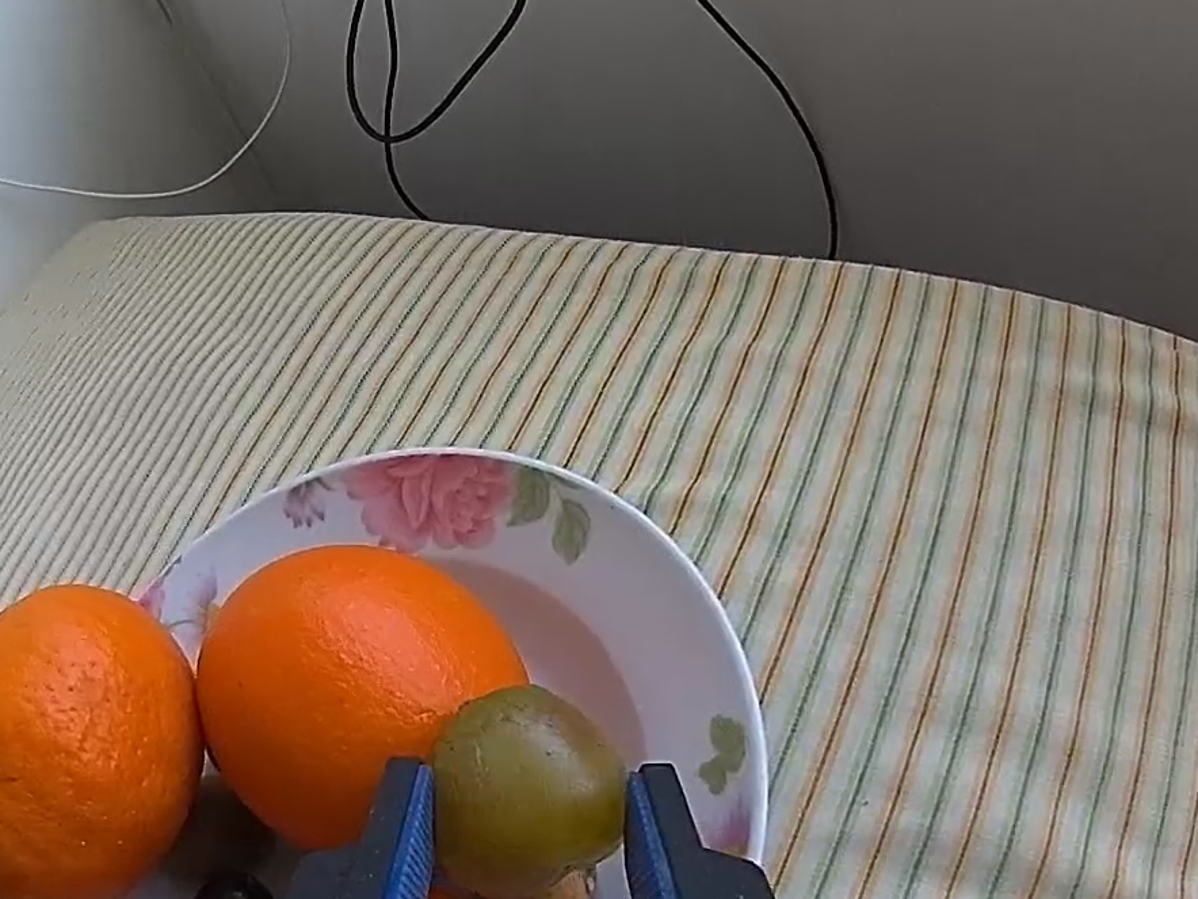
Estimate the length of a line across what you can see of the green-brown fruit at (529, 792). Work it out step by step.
Physical size ~ 3.2 cm
Edge pixels: (523, 686), (535, 894)
Size in the image = sqrt((535 - 523)**2 + (894 - 686)**2) = 208 px
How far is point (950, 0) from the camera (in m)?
0.243
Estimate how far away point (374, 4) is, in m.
0.356
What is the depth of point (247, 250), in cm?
34.9
